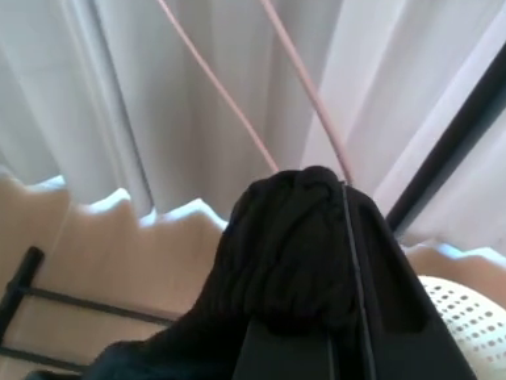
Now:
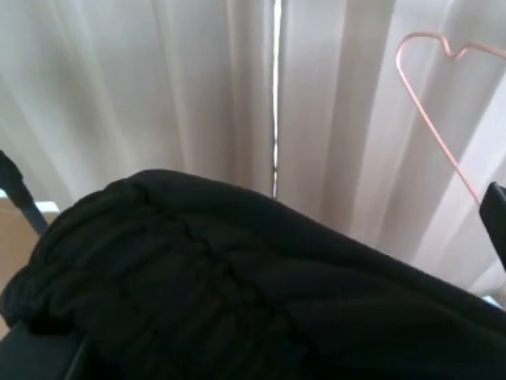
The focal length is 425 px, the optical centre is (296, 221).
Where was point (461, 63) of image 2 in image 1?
out of view
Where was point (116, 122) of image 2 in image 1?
out of view
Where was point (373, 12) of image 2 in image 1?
out of view
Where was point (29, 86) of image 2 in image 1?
out of view
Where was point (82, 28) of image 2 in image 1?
out of view
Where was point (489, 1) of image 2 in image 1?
out of view
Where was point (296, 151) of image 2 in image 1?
[157, 69]
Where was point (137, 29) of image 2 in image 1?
out of view
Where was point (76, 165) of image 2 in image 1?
out of view
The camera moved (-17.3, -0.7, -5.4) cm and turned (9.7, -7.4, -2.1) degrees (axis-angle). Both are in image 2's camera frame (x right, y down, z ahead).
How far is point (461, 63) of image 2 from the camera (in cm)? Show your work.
Match in image 1: out of view, so can't triangulate
Depth by eye ≈ 77.0 cm
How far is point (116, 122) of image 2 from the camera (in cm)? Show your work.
Match in image 1: out of view, so can't triangulate
Depth by eye ≈ 110.1 cm
